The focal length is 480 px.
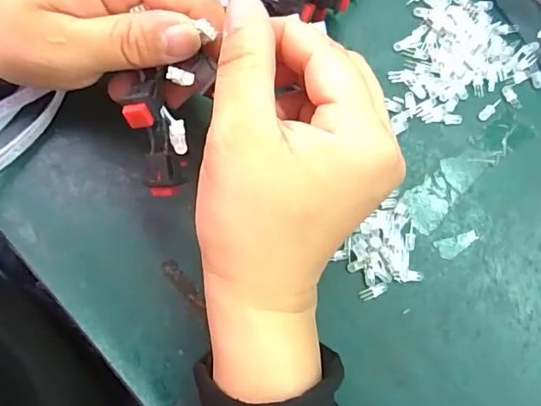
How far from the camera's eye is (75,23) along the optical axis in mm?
191

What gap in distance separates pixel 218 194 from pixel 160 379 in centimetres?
12.9

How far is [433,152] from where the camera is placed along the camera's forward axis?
0.263 metres

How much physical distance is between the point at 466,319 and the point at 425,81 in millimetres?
134

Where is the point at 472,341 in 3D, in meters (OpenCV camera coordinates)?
(0.105, 0.072, 0.244)

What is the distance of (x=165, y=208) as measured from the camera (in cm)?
26.7

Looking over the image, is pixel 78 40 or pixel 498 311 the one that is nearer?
pixel 78 40

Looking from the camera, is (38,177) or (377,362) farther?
(38,177)

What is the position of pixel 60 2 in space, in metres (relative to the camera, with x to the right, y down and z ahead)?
(-0.079, -0.076, 0.189)

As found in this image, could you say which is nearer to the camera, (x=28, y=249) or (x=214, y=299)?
(x=214, y=299)

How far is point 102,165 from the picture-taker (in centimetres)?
27.5

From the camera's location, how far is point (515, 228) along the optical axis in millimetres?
253

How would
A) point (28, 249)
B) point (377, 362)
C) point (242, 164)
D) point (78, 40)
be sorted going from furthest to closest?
1. point (28, 249)
2. point (377, 362)
3. point (78, 40)
4. point (242, 164)

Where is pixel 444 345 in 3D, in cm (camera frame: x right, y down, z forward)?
(9.1, 7.4, 24.5)

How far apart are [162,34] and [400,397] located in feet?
0.663

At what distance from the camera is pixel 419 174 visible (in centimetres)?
26.1

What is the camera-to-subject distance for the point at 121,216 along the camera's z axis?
27.0 centimetres

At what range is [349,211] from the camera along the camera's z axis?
0.165m

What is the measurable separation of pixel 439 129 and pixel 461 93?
2.5 centimetres

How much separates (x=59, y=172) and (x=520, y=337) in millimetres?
265

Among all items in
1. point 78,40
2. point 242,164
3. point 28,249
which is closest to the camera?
point 242,164

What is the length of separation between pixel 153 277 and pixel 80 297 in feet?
0.129

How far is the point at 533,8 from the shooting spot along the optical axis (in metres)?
0.275
